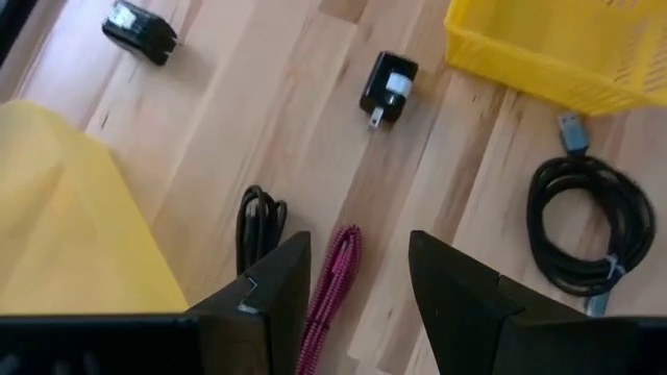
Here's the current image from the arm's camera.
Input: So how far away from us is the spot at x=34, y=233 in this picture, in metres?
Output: That's 0.270 meters.
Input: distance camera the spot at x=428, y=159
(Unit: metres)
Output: Maybe 0.269 meters.
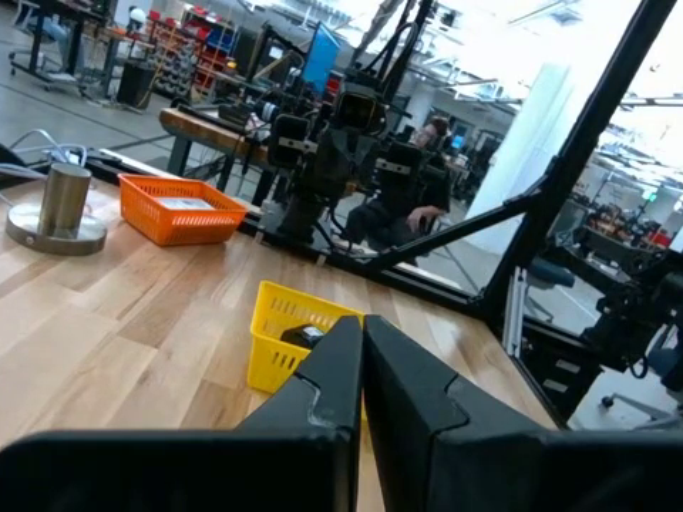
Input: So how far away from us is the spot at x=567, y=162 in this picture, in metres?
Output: That's 0.757 meters.
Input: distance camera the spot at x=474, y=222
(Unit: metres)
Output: Maybe 0.780 meters.
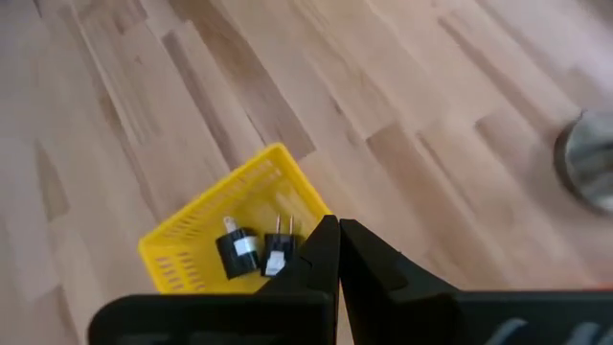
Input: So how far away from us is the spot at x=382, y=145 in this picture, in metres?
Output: That's 0.311 meters.
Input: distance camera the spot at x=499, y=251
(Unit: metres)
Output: Maybe 0.273 meters.
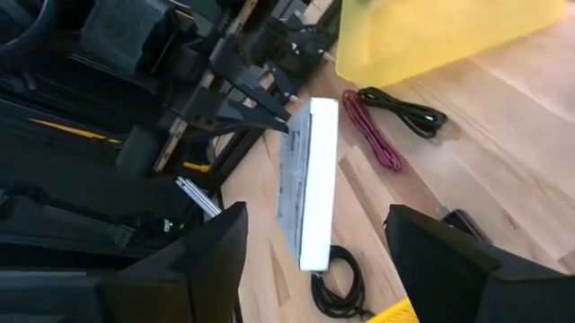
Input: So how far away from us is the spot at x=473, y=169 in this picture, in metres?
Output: That's 0.318 meters.
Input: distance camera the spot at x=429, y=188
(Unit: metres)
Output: Maybe 0.349 meters.
